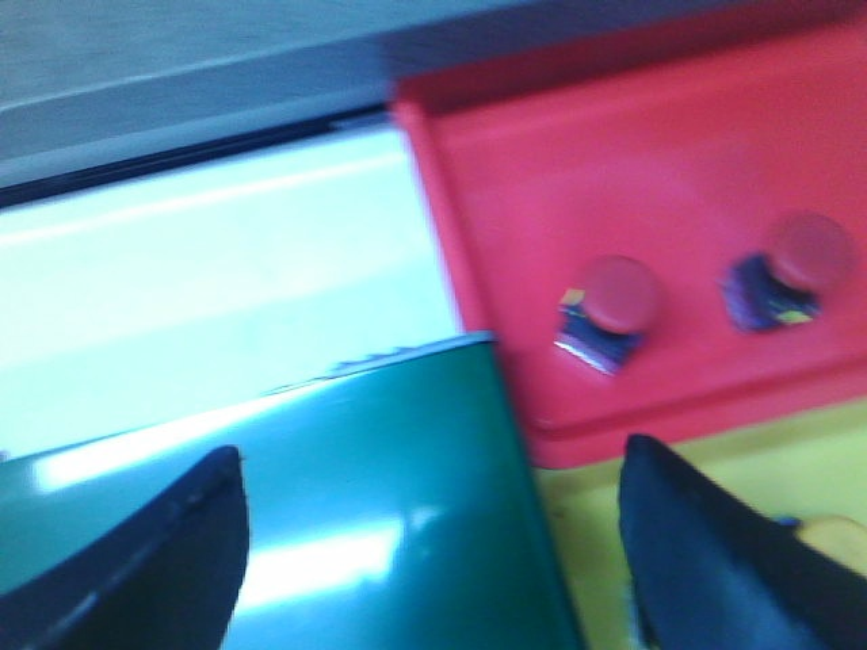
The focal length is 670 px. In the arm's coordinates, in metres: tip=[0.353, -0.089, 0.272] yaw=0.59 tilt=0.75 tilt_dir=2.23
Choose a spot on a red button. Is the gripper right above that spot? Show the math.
Red button: at (621, 290)
Going straight down, the gripper lands at: (474, 547)
Error right in the image ≈ 0.073 m
Error up in the image ≈ 0.110 m
Image right, in the arm's axes = (cos(yaw), sin(yaw)) = (cos(0.59), sin(0.59)) = (0.831, 0.556)
Image up, in the arm's axes = (-sin(yaw), cos(yaw)) = (-0.556, 0.831)
Move = error right × image right + error up × image up = 0.073 × (0.831, 0.556) + 0.110 × (-0.556, 0.831) = (0.000, 0.132) m
Goal = tip + move = (0.353, -0.089) + (0.000, 0.132) = (0.353, 0.043) m
Length of the move = √(0.000² + 0.132²) = 0.132 m
Lined up (within 0.02 m)? 0.132 ≥ 0.02, so no
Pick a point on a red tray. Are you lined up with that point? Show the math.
Red tray: at (667, 163)
Going straight down, the gripper lands at: (474, 547)
Error right in the image ≈ 0.127 m
Error up in the image ≈ 0.226 m
Image right, in the arm's axes = (cos(yaw), sin(yaw)) = (cos(0.59), sin(0.59)) = (0.831, 0.556)
Image up, in the arm's axes = (-sin(yaw), cos(yaw)) = (-0.556, 0.831)
Move = error right × image right + error up × image up = 0.127 × (0.831, 0.556) + 0.226 × (-0.556, 0.831) = (-0.020, 0.258) m
Goal = tip + move = (0.353, -0.089) + (-0.020, 0.258) = (0.333, 0.169) m
Length of the move = √((-0.020)² + 0.258²) = 0.259 m
Lined up (within 0.02 m)? 0.259 ≥ 0.02, so no
